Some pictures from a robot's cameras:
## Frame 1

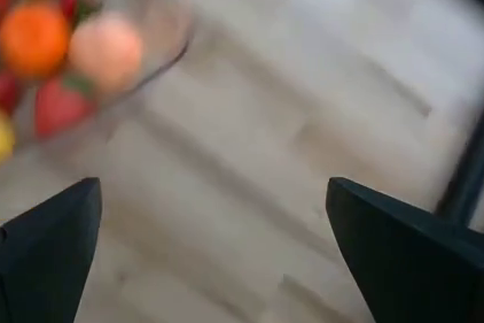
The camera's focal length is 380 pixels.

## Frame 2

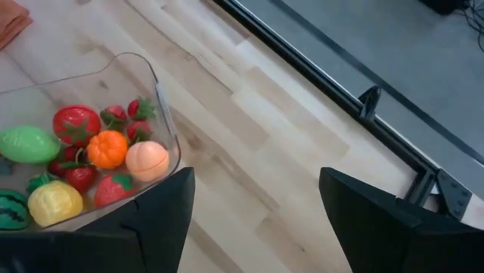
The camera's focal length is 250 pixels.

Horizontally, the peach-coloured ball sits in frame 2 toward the left.
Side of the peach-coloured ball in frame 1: left.
